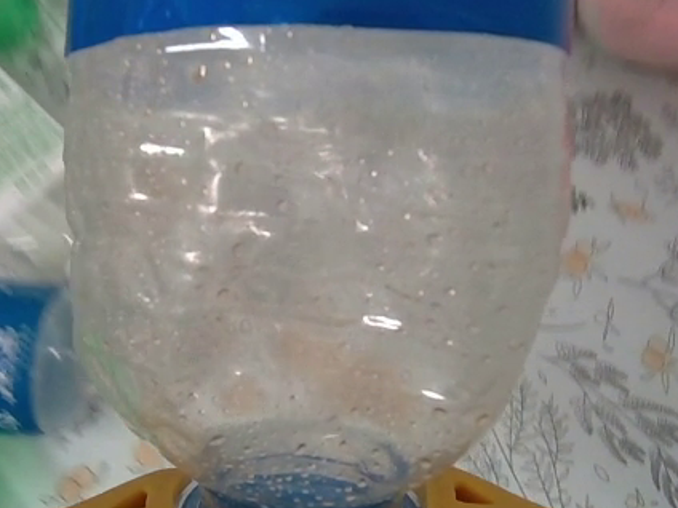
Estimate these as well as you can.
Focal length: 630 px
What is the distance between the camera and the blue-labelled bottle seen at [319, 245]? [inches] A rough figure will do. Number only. 2
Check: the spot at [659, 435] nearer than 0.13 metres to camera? Nope.
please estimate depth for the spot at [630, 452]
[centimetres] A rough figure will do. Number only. 29
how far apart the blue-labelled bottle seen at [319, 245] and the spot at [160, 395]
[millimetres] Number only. 23
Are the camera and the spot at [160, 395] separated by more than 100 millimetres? Nope.
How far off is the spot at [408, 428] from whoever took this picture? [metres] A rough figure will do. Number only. 0.06
